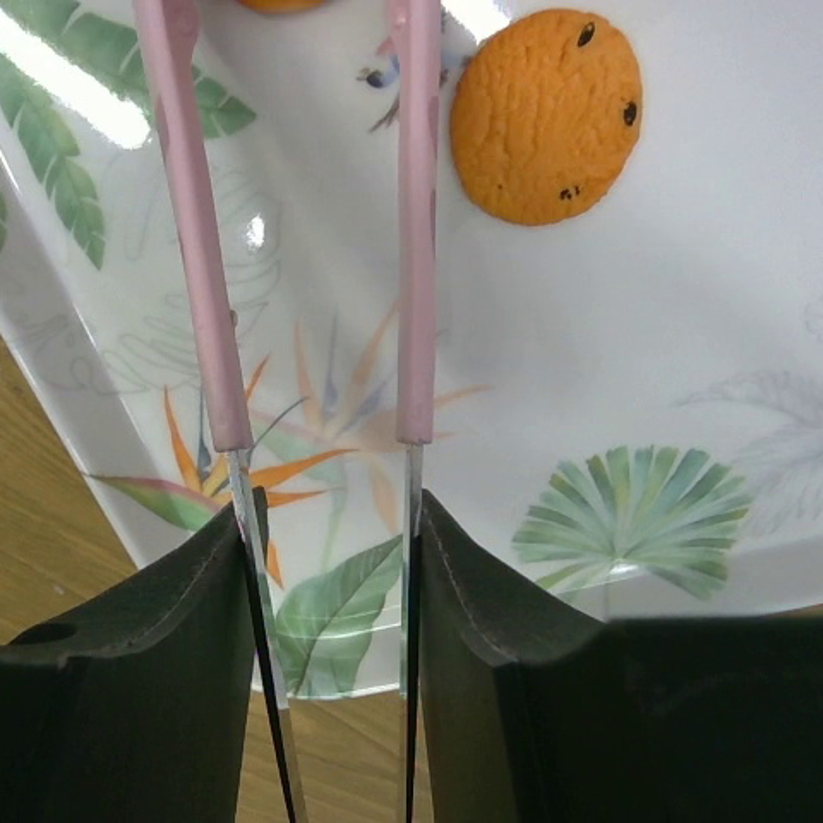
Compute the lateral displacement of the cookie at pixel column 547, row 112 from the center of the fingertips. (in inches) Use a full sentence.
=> The TCP must translate sideways to align with the cookie at pixel column 547, row 112, by 1.8 in right.
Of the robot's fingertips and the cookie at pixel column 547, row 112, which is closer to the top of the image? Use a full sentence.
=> The cookie at pixel column 547, row 112 is closer to the top edge than the robot's fingertips.
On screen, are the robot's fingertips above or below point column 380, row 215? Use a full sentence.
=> The robot's fingertips appear below point column 380, row 215 in the 2D image.
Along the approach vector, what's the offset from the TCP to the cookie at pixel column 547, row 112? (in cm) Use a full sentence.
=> Only counting the approach direction, the cookie at pixel column 547, row 112 is forward of the fingertip plane by 5.8 cm.
